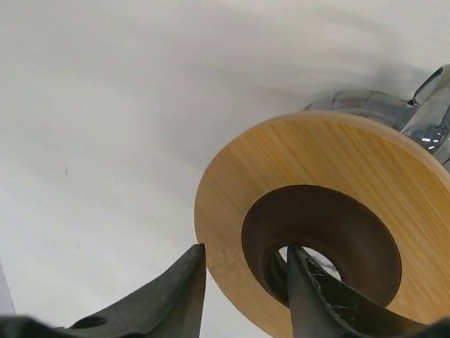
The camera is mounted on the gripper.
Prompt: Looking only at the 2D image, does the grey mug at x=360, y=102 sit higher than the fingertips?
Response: yes

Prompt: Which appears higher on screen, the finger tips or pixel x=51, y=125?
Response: pixel x=51, y=125

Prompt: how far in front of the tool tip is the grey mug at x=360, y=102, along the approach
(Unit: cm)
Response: 9.2 cm

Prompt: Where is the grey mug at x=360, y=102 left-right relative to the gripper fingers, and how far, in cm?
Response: 6.3 cm right

